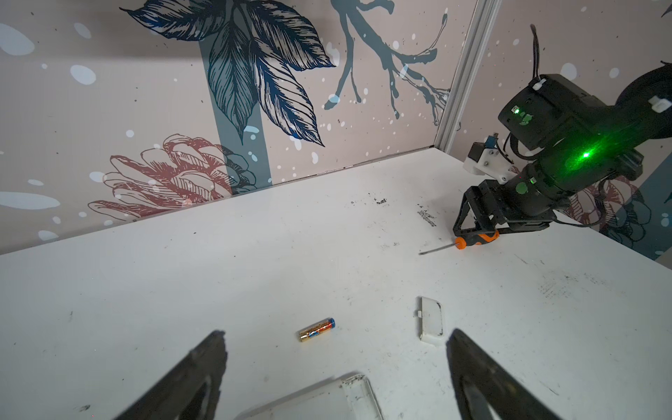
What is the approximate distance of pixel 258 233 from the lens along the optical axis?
1.297 feet

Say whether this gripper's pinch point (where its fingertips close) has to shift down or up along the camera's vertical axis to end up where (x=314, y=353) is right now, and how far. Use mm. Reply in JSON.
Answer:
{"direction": "down", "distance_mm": 102}

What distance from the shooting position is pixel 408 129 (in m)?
0.692

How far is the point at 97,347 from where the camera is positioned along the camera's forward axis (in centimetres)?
24.9

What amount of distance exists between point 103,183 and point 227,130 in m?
0.212

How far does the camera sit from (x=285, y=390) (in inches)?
9.09

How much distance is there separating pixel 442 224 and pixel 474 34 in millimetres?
505

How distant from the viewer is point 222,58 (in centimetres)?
39.4

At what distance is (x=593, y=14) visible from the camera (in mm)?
445

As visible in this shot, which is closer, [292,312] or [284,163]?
[292,312]

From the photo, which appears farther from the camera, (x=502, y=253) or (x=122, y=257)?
(x=502, y=253)

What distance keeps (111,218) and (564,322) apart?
0.709m

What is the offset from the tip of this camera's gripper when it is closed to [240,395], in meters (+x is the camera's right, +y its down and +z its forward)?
(-0.089, 0.120, 0.132)

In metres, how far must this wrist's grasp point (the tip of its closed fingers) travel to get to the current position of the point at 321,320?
0.211

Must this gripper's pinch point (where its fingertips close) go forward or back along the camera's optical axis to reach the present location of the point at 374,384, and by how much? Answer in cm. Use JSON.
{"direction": "forward", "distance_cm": 14.6}

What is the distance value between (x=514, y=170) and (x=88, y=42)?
625mm

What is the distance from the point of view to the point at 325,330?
27.4 centimetres

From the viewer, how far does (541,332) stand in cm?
29.6

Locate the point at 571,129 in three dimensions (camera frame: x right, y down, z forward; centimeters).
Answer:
(25.6, -7.6, 25.5)

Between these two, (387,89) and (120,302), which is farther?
(387,89)

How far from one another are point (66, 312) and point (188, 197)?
23.3cm

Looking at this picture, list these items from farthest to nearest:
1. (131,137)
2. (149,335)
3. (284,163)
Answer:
(284,163)
(131,137)
(149,335)

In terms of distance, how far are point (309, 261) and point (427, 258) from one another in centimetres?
18.7

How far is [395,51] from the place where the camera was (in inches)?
21.65

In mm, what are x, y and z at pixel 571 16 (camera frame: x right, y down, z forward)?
(474, -352, 470)

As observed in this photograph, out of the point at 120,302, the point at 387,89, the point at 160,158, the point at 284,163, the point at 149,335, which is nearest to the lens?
the point at 149,335

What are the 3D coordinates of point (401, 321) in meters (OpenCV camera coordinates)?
(0.084, 0.137, 0.295)
